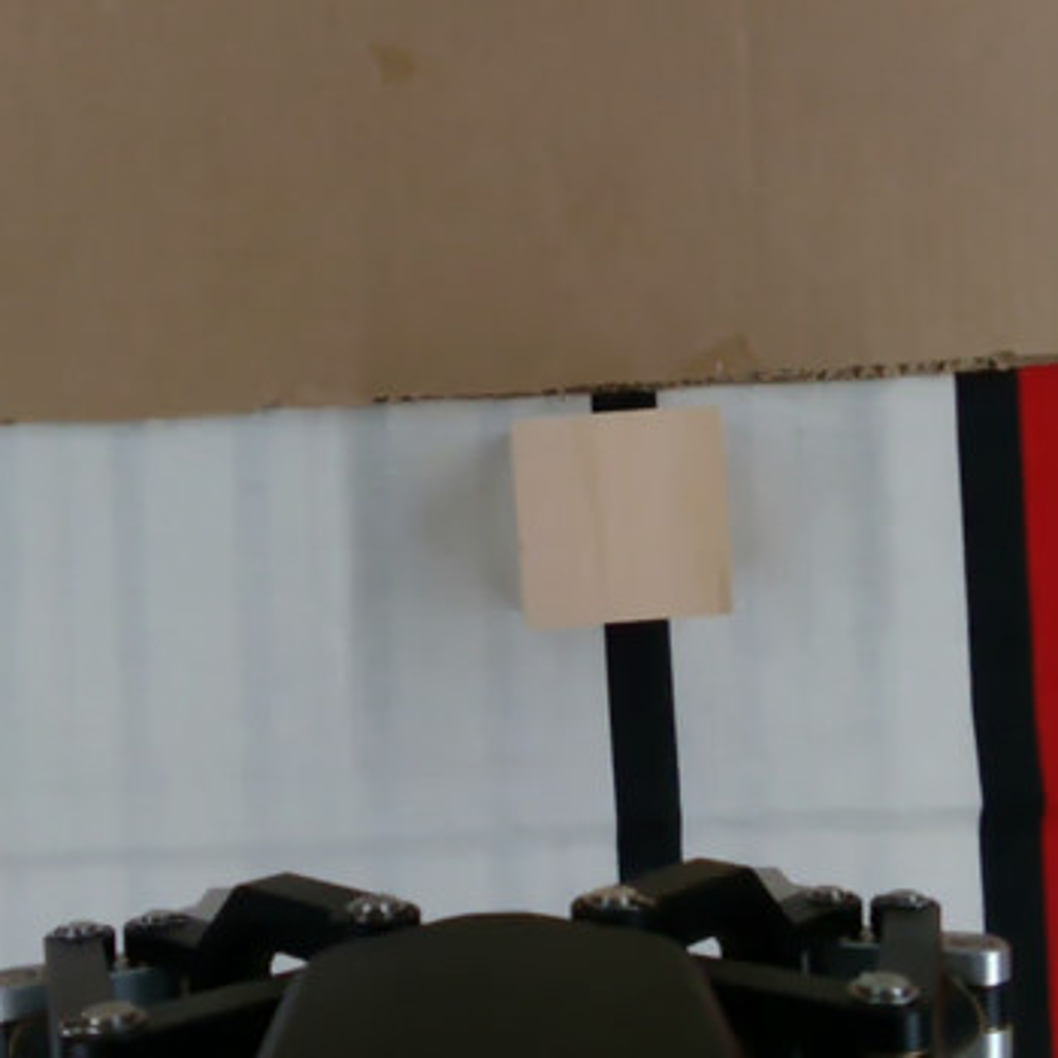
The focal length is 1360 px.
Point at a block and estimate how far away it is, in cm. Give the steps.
Pixel: (618, 470)
Endpoints: (522, 525), (727, 509)
Size in the image = √((727 − 522)² + (525 − 509)²) = 206 px
Real size ≈ 5.9 cm
Depth = focal length × real size ÷ size in the image = 1360 × 5.9 ÷ 206 = 39.0 cm
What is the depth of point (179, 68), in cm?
43.4
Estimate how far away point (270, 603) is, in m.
0.443
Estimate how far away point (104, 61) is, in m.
0.434
